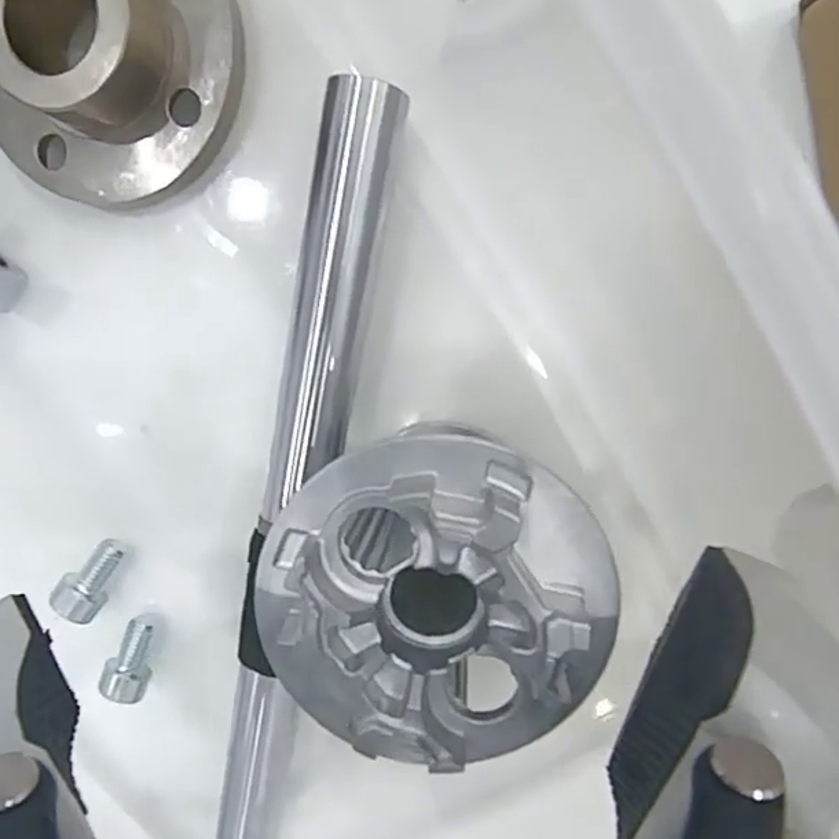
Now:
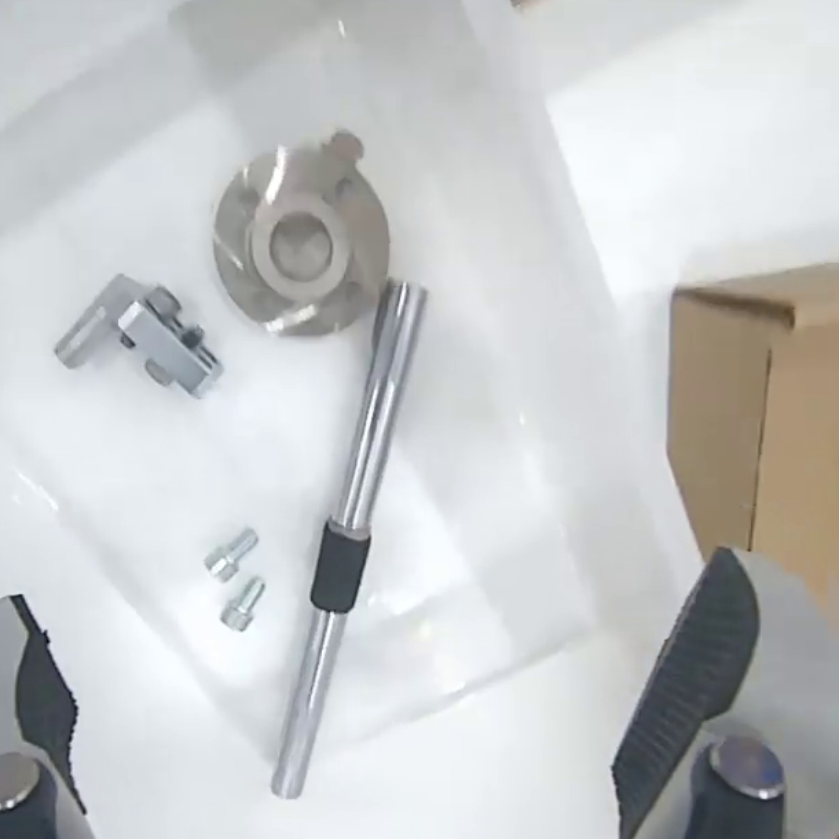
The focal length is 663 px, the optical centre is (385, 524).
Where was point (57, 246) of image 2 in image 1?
out of view
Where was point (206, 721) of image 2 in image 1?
[121, 837]
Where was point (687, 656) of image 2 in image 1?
on the gripper
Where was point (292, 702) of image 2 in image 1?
[231, 811]
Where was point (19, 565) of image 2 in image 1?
out of view
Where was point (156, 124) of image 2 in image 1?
out of view
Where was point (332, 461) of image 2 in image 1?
[219, 414]
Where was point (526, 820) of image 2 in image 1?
out of view
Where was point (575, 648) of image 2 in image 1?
hidden
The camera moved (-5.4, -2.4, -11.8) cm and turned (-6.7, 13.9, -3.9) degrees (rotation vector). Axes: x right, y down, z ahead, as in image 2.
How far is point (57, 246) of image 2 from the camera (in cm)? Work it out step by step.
Same point in image 1: out of view, so can't triangulate
Estimated depth ≈ 21.8 cm
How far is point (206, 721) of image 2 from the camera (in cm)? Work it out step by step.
Same point in image 1: (121, 837)
Lens distortion: small
Without the rotation = (121, 837) rotated by (6.7, -13.9, 3.9) degrees = (-92, 757)
Parallax in x = -92 - 206 = -298 px
Pixels from centre = -92 - 385 = -477 px
Depth = (focal length · move right - pixels from centre · move ahead) / parallax = (663 · (-5.4) - (-477) · (-11.8)) / (-298) = (-3580.2 - 5628.6) / (-298) = -9208.8 / (-298) = 30.9 cm
